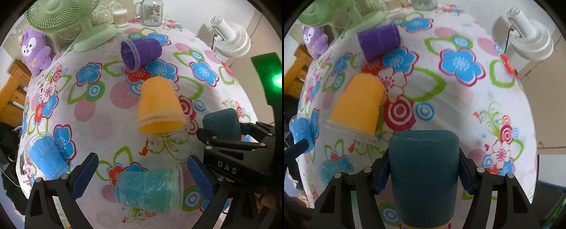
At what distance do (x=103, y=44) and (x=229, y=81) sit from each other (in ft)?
1.27

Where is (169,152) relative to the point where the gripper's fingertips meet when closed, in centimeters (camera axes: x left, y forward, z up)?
(-4.7, 4.2, -1.4)

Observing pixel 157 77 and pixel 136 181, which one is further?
pixel 157 77

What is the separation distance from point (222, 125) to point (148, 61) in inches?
7.14

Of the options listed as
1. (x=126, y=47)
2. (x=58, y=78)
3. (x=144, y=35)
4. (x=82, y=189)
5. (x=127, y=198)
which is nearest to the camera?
(x=82, y=189)

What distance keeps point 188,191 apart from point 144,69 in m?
0.26

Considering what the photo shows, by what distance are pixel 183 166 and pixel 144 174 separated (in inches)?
3.07

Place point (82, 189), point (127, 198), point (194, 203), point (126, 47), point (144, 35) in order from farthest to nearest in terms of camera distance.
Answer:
point (144, 35) > point (126, 47) > point (194, 203) > point (127, 198) > point (82, 189)

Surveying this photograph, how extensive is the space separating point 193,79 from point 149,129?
0.510 ft

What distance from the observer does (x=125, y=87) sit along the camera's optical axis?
20.8 centimetres

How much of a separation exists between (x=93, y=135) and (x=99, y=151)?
1.20 inches

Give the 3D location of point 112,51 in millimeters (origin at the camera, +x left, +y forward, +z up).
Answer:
(83, 245, 200)

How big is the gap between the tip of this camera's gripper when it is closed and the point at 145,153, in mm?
47

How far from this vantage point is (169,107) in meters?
0.13

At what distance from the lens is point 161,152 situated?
0.568ft

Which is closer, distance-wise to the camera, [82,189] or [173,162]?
[82,189]

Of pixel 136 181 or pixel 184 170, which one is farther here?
pixel 184 170

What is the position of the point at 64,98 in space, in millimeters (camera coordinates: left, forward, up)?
(189, 211, 60)

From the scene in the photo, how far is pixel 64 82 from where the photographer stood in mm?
226

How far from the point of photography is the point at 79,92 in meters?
0.21

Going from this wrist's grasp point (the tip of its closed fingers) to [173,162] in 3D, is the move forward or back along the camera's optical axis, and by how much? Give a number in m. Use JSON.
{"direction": "forward", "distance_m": 0.037}

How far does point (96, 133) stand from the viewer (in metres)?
0.19

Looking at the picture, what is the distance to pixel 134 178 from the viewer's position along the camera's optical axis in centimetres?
12.3

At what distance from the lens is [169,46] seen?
243mm

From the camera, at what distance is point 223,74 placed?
8.52 inches

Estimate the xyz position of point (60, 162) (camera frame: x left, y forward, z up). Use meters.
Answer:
(0.147, 0.144, -0.070)

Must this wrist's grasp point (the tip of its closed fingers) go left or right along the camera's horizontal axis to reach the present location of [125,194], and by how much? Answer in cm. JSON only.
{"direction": "left", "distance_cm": 2.1}
